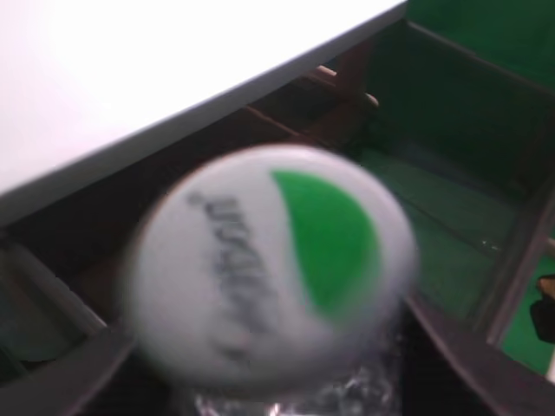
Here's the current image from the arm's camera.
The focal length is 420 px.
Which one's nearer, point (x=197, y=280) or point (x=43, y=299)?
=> Pretty sure it's point (x=197, y=280).
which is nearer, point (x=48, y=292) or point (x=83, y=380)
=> Point (x=83, y=380), I think.
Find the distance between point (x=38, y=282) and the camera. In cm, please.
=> Point (x=38, y=282) sits about 23.2 cm away.
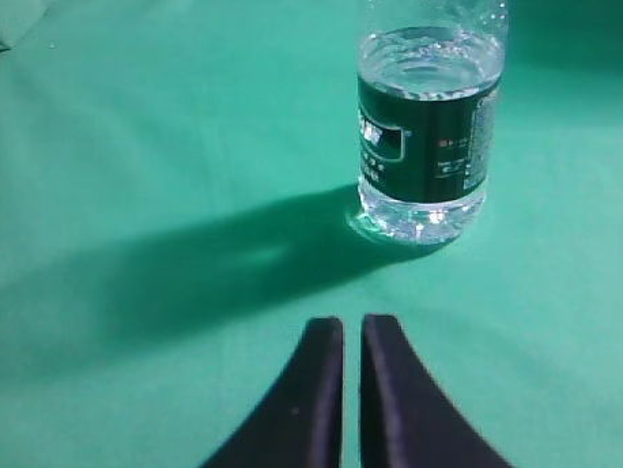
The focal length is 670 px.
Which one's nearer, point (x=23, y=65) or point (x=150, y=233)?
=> Pretty sure it's point (x=150, y=233).
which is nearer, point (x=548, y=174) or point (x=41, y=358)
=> Point (x=41, y=358), I think.
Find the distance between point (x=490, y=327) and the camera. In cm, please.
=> Point (x=490, y=327) sits about 26.3 cm away.
